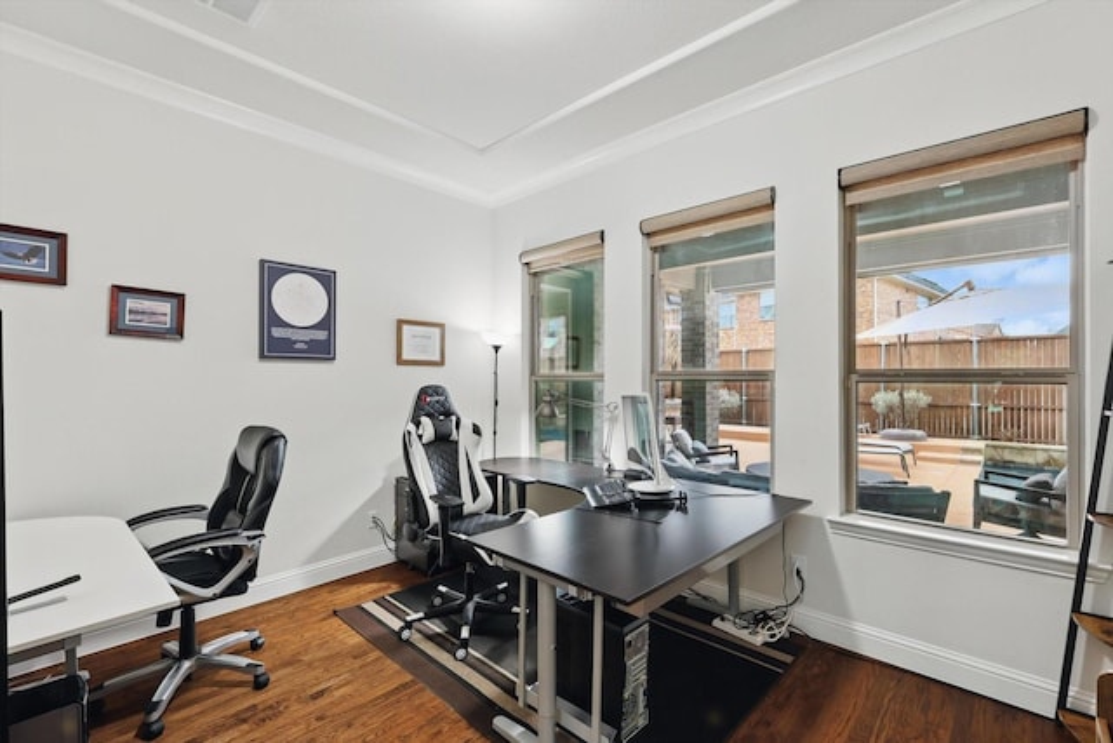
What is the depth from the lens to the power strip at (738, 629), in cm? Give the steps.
Edges: (713, 619), (764, 642)
Real size across the line of sight ≈ 27.0 cm
Size in pixels = √((764 − 713)² + (642 − 619)²) = 56 px
Focal length ≈ 530 px
Depth = focal length × real size ÷ size in pixels = 530 × 27.0 ÷ 56 = 255.5 cm
